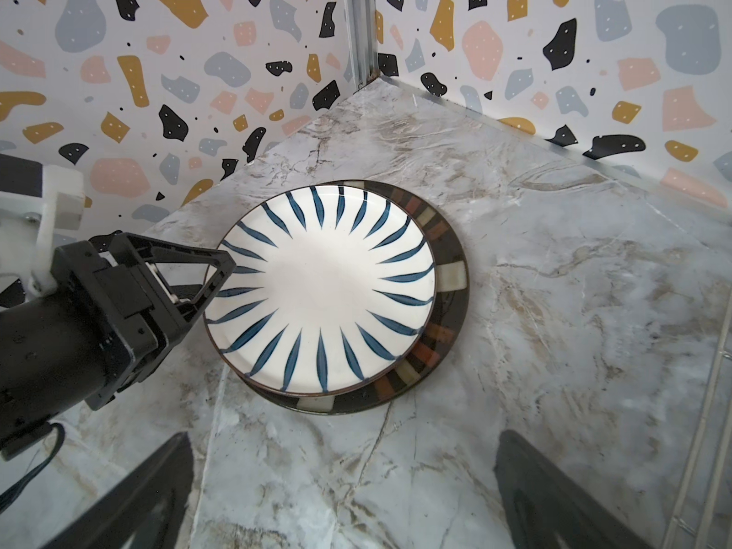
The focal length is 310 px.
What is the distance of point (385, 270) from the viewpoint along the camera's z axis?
0.895 ft

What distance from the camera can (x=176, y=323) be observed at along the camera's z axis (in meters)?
0.164

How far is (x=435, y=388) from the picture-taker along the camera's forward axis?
0.239 m

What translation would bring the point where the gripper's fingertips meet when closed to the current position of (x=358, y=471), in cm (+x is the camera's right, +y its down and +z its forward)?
(0.0, 7.8, 11.9)

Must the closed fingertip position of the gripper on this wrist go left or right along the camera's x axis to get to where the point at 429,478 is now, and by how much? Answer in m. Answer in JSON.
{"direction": "right", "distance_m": 0.048}

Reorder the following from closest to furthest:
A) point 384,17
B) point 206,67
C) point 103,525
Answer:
point 103,525 → point 206,67 → point 384,17

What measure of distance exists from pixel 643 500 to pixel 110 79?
22.49 inches

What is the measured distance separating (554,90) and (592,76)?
37 mm

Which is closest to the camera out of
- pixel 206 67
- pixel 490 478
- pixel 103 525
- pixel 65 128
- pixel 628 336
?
pixel 103 525

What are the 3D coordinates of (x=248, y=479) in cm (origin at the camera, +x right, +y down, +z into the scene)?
(-8.5, 13.7, 21.5)

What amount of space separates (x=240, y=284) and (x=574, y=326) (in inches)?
10.99

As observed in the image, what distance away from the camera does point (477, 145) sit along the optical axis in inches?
15.26

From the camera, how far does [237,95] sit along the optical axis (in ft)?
1.385

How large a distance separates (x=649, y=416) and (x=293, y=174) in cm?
39.2

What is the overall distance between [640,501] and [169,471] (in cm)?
26.0

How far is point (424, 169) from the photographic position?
0.372 meters

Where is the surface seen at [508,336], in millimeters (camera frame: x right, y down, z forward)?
(114, 47, 258)

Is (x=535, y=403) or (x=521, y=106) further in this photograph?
(x=521, y=106)

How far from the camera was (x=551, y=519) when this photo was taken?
0.245ft

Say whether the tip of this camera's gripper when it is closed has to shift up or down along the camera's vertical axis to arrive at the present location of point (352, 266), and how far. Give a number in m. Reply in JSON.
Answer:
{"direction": "up", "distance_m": 0.057}

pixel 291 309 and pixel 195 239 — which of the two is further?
pixel 195 239

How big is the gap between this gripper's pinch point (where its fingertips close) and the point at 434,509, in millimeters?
147

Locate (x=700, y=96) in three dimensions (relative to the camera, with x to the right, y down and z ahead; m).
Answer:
(0.299, -0.149, 0.296)

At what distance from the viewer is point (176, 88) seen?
1.204 feet

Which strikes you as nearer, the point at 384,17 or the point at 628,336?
the point at 628,336

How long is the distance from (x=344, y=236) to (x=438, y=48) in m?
0.321

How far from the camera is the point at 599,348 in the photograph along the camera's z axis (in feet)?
0.813
